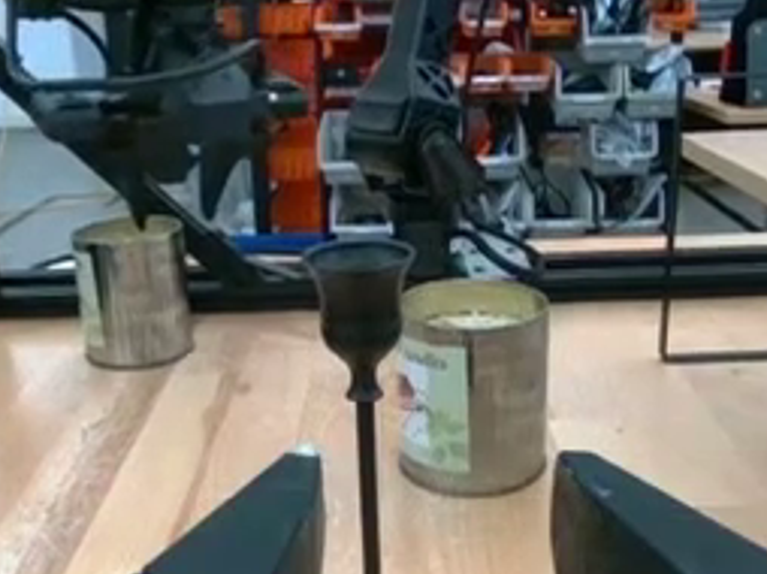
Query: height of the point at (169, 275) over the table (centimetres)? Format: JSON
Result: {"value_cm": 5}
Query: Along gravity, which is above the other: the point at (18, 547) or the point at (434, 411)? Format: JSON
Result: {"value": "point at (434, 411)"}
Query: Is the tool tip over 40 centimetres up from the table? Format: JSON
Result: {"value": false}
